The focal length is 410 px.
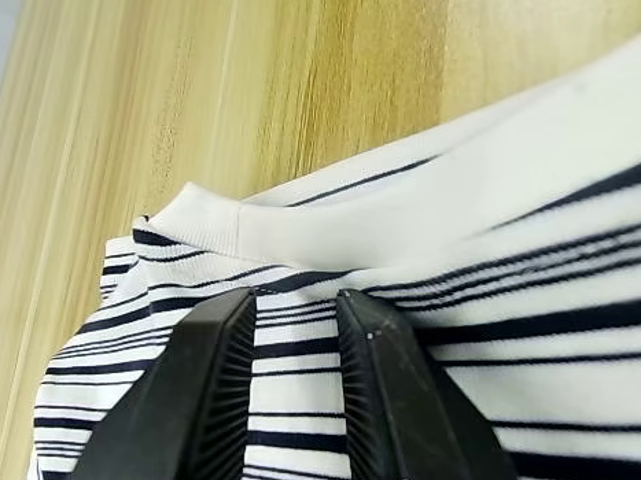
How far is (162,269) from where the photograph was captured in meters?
0.16

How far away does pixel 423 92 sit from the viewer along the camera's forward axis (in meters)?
0.10

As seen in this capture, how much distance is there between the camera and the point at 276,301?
0.12 m

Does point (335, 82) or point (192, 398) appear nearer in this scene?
point (192, 398)

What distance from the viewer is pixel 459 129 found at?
0.09 metres

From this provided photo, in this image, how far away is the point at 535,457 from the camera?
2.77 inches

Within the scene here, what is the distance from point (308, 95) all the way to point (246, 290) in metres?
0.07

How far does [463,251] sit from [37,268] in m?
0.30

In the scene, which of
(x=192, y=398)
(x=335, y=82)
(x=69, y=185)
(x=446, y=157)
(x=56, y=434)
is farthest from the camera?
(x=69, y=185)

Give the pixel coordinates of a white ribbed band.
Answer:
(276, 222)

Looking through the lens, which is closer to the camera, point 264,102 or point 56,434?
point 264,102

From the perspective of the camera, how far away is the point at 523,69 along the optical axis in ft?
0.29

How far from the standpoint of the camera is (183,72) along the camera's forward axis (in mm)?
203

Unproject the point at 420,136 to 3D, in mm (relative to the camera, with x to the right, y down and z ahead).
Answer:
(23, -23, 98)

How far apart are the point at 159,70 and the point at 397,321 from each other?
20.8 cm

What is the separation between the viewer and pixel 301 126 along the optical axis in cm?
13.0

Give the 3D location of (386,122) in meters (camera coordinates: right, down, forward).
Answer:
(0.016, -0.029, 0.108)

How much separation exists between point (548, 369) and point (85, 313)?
0.733 ft
